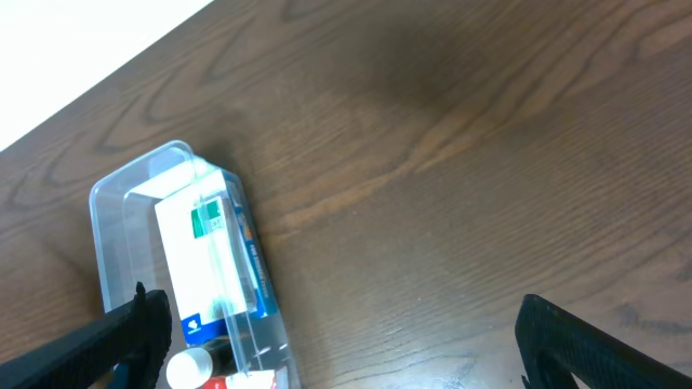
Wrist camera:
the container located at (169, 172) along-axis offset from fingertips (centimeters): 27.4
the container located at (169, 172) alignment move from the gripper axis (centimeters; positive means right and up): (-18.7, -6.3)
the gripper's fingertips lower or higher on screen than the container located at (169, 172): lower
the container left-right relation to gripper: left
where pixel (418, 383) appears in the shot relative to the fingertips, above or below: below
